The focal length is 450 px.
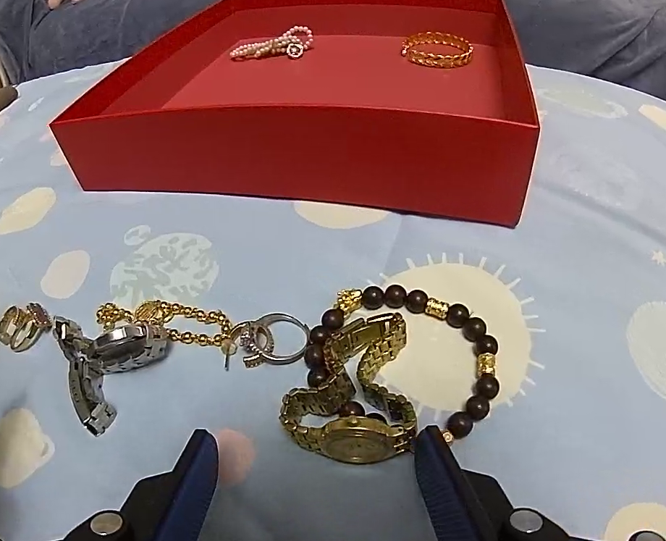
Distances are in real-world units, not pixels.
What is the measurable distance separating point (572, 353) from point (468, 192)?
7.6cm

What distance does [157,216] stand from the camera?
21.0 cm

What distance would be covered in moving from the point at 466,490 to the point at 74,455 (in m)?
0.13

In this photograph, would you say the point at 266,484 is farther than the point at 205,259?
No

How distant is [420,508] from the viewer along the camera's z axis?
4.41 inches

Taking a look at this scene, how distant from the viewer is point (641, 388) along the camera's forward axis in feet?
0.42

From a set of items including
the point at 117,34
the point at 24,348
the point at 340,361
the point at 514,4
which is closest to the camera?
the point at 340,361

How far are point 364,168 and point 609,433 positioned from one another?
137 mm

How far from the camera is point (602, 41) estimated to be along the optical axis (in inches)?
22.62

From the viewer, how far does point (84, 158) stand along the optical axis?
0.704 feet

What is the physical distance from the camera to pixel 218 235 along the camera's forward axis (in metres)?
0.20

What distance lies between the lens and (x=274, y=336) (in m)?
0.16

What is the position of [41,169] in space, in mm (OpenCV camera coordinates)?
(-208, -79, 267)

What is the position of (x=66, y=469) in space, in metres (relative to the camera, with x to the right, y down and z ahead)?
(-0.093, 0.067, 0.124)

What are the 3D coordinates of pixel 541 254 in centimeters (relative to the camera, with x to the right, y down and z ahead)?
(8.7, -0.8, 17.3)

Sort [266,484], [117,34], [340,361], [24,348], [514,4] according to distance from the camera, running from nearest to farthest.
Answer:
[266,484]
[340,361]
[24,348]
[514,4]
[117,34]

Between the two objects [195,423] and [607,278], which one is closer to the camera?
[195,423]

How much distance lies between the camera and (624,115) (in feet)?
0.84

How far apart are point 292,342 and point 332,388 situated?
0.098 ft

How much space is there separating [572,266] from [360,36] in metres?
0.28

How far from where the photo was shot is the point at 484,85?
275 mm

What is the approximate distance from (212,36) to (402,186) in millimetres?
266

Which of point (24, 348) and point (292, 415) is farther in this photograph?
point (24, 348)
